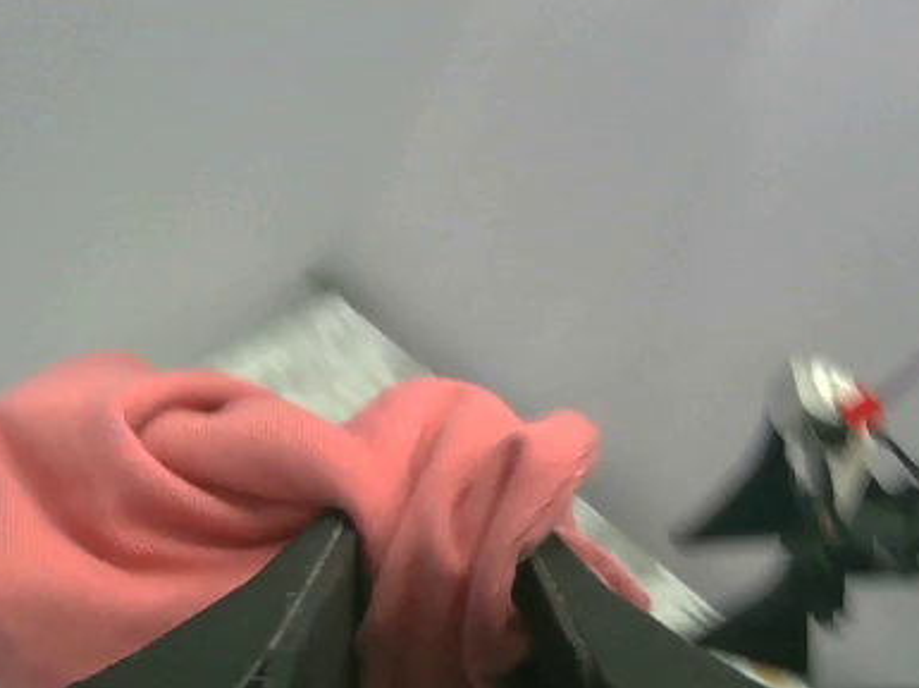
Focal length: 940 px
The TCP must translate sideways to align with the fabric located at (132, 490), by 4.2 cm left.
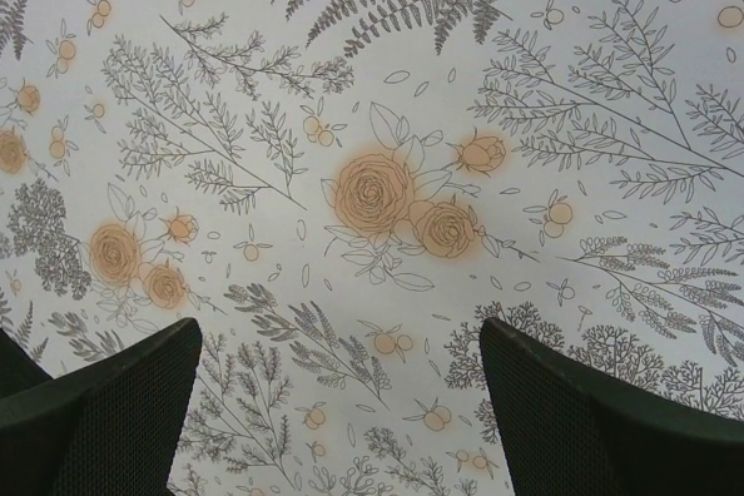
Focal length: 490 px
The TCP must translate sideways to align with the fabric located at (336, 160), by 0.3 cm left.
